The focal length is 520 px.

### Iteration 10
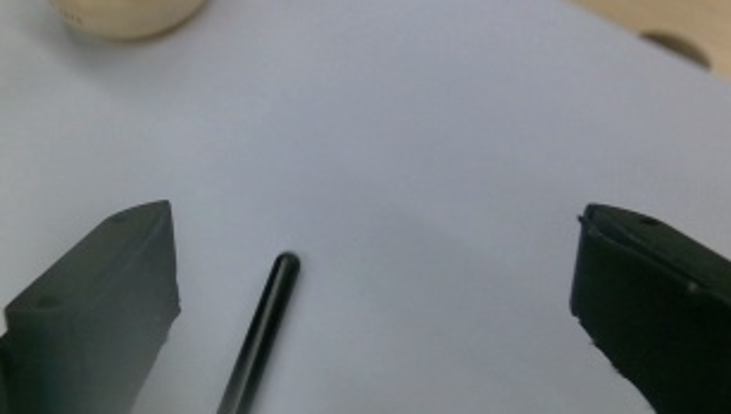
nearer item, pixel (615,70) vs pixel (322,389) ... Pixel (322,389)
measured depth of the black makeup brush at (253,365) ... 20.1 centimetres
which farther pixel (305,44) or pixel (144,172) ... Pixel (305,44)

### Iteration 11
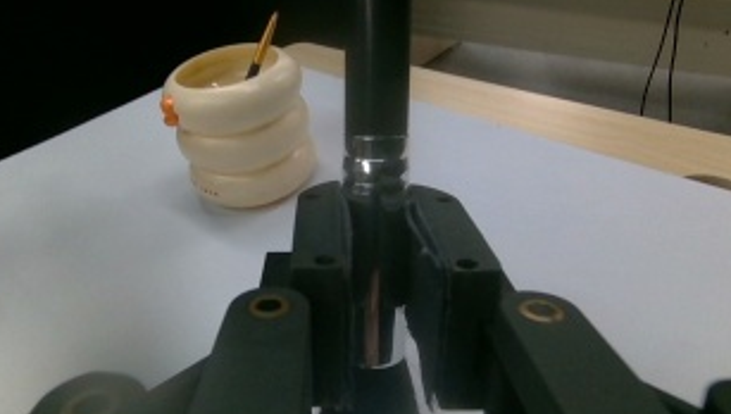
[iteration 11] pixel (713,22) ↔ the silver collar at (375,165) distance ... 145.8 centimetres
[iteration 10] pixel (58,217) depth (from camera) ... 24.0 centimetres
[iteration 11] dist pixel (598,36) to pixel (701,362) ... 134.2 centimetres
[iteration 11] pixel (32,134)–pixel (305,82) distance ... 61.0 centimetres
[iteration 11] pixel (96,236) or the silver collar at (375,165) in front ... The silver collar at (375,165)
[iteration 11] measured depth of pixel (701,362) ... 25.0 centimetres
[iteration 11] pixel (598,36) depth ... 139.8 centimetres
